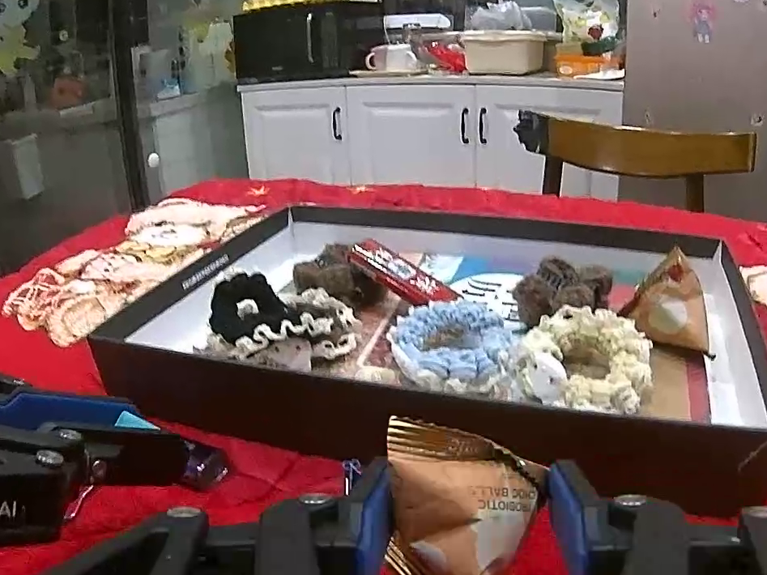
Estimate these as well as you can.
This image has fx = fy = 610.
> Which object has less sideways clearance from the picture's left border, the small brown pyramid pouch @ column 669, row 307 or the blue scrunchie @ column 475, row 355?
the blue scrunchie
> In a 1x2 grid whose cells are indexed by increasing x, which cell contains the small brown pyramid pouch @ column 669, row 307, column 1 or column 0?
column 1
